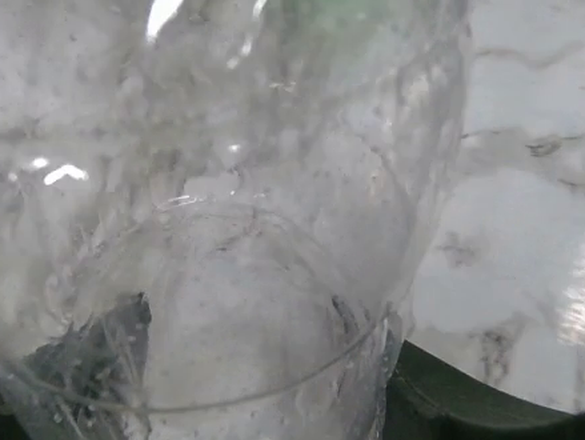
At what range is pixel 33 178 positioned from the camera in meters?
0.285

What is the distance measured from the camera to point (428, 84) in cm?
26.4

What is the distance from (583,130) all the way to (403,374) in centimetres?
19.9

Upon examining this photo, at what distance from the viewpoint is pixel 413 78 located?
0.267 meters

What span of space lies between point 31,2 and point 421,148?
0.251m

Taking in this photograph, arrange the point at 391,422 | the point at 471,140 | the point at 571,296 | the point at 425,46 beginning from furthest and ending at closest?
the point at 425,46 → the point at 471,140 → the point at 571,296 → the point at 391,422

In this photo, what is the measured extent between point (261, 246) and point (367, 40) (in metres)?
0.120

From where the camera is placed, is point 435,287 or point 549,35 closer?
point 435,287

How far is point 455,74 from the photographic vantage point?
0.261 m

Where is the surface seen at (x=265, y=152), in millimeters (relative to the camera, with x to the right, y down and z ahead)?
(-14, -34, 269)

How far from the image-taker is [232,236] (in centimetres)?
25.6

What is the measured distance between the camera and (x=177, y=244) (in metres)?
0.255

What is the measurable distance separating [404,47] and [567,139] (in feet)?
0.293

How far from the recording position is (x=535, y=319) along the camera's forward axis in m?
0.222

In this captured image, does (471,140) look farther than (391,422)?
Yes

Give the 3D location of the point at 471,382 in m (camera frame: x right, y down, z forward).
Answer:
(0.029, 0.027, 0.086)

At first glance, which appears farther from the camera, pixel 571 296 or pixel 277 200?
pixel 277 200

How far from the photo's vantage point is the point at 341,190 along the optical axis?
25.8 centimetres

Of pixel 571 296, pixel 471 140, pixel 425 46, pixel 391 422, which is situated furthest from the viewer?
pixel 425 46

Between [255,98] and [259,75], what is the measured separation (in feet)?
0.043

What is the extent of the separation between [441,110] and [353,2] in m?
0.078

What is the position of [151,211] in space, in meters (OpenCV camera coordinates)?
(-0.074, -0.004, 0.268)

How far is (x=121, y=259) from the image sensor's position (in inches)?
10.07
